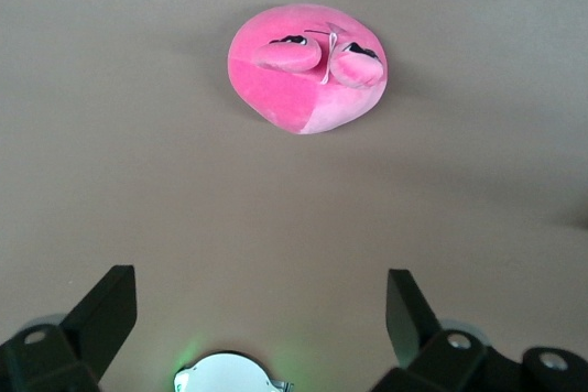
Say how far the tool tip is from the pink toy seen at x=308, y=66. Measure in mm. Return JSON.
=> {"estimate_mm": 266}
